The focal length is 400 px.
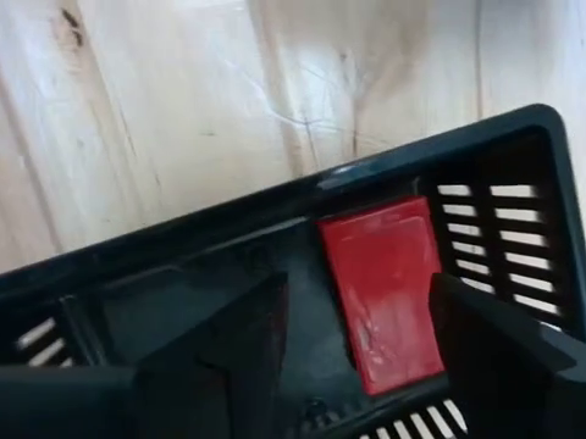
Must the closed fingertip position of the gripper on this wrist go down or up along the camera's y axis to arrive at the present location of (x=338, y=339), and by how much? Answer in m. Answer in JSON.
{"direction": "down", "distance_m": 0.024}

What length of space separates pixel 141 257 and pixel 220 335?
0.081 ft

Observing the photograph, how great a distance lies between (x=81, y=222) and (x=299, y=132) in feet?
0.25

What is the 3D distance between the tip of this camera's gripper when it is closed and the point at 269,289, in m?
0.03

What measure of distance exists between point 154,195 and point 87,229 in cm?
2.3

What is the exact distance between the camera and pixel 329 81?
134 mm

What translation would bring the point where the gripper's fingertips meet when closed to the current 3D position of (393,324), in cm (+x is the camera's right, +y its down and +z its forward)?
(1.4, 1.5, 2.0)

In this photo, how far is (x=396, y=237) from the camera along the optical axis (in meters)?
0.12

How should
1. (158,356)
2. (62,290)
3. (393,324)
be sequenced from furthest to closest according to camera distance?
1. (393,324)
2. (62,290)
3. (158,356)

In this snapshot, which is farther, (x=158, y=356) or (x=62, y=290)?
(x=62, y=290)

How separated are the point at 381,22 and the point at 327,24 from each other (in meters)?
0.02

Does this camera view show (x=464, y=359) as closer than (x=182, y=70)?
Yes

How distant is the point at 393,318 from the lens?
127 mm

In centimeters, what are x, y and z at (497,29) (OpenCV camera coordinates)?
(7.4, -6.9, 13.8)

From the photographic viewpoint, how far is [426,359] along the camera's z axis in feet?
0.43

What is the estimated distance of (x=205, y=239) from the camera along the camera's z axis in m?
0.08

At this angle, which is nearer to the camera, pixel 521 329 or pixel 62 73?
pixel 521 329

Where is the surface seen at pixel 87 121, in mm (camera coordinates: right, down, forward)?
(-63, -30, 127)

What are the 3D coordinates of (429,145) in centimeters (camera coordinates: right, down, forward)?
(3.0, -1.6, 8.4)

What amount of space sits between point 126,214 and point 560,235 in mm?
126

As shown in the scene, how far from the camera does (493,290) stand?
0.12 meters

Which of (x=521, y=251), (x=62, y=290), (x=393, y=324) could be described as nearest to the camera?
(x=62, y=290)

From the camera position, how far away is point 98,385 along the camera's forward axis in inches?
1.44

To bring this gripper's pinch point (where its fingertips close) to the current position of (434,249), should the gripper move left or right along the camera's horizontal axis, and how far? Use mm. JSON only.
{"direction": "right", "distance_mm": 26}

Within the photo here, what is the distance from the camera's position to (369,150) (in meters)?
0.14

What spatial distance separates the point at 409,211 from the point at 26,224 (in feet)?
0.39

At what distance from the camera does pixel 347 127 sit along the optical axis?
0.447 feet
